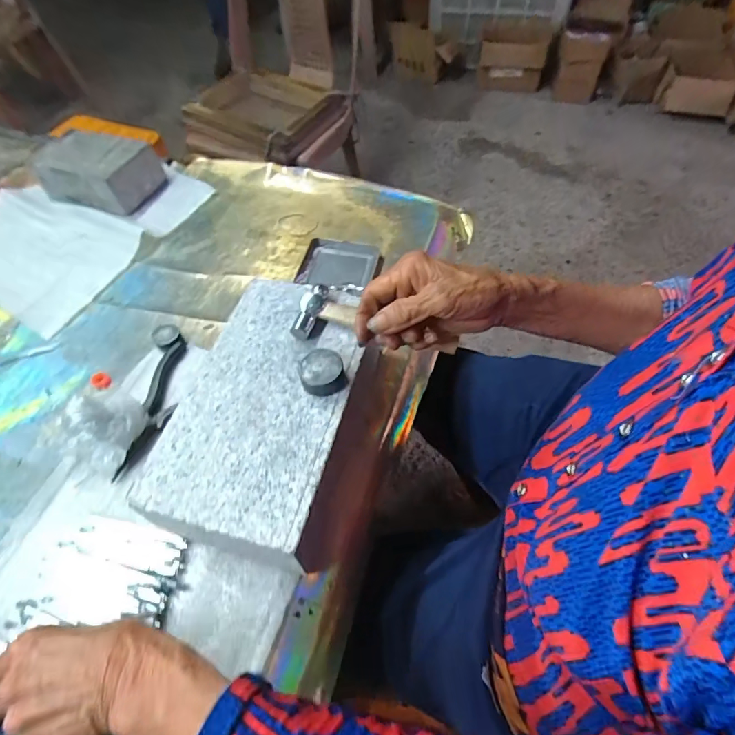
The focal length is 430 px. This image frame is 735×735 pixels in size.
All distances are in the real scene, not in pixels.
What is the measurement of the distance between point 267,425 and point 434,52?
7.241ft

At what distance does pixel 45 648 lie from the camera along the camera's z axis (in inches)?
10.42

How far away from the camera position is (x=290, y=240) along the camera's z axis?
613 mm

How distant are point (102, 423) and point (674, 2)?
267.2 centimetres

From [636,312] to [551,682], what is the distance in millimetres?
289

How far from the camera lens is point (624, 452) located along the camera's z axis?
0.246 m

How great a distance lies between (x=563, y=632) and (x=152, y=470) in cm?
31.2

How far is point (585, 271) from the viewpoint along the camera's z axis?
1301mm

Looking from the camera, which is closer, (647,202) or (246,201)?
(246,201)

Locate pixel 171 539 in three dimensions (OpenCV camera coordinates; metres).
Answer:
(-0.174, 0.151, 0.385)

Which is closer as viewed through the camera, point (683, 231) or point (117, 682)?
point (117, 682)

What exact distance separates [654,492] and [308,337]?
29.4 centimetres

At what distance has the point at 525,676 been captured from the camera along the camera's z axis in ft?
1.095

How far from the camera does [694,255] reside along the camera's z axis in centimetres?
127.1

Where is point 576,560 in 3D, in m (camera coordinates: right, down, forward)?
(0.124, 0.115, 0.258)

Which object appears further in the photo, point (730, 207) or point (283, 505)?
point (730, 207)

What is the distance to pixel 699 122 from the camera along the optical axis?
1.694 meters

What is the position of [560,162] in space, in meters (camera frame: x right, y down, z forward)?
(0.726, -0.774, 1.614)

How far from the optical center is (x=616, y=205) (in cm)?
144.6

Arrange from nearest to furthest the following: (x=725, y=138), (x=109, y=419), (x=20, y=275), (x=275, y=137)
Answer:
1. (x=109, y=419)
2. (x=20, y=275)
3. (x=275, y=137)
4. (x=725, y=138)

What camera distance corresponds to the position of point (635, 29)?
5.839 feet

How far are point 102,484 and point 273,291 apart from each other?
251 mm

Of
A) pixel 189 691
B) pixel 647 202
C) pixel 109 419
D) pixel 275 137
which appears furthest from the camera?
pixel 647 202
